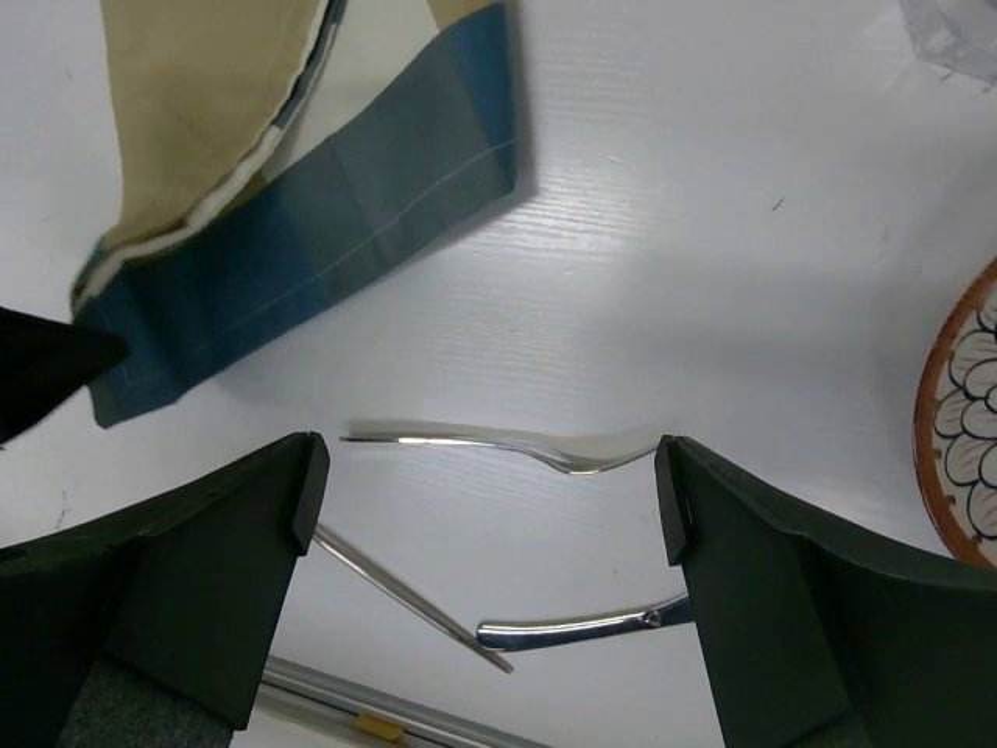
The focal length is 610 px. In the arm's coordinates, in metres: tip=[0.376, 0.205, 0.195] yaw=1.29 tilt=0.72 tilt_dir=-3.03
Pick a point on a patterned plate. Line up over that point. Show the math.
Patterned plate: at (957, 396)
Where the gripper would land: (613, 337)
Error right in the image ≈ 0.148 m
Error up in the image ≈ -0.015 m
Image right, in the arm's axes = (cos(yaw), sin(yaw)) = (cos(1.29), sin(1.29)) = (0.277, 0.961)
Image up, in the arm's axes = (-sin(yaw), cos(yaw)) = (-0.961, 0.277)
Move = error right × image right + error up × image up = 0.148 × (0.277, 0.961) + (-0.015) × (-0.961, 0.277) = (0.055, 0.138) m
Goal = tip + move = (0.376, 0.205) + (0.055, 0.138) = (0.431, 0.343) m
Length of the move = √(0.055² + 0.138²) = 0.149 m
Lined up before moving (within 0.02 m)? 0.149 ≥ 0.02, so no
